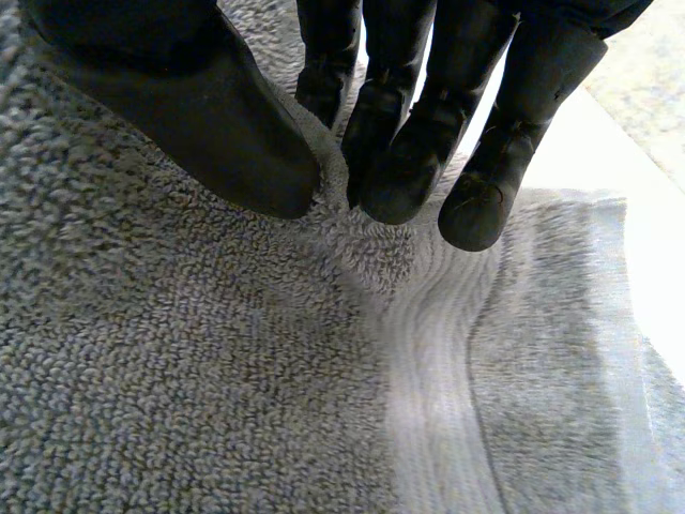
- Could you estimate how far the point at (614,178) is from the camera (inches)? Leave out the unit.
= 18.4
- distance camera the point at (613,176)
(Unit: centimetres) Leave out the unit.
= 47.0
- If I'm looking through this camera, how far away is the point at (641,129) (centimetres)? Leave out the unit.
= 57.2
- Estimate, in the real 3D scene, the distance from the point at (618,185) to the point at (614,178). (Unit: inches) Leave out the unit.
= 0.5
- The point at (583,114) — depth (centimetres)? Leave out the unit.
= 56.8
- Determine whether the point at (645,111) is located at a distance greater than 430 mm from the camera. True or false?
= True.
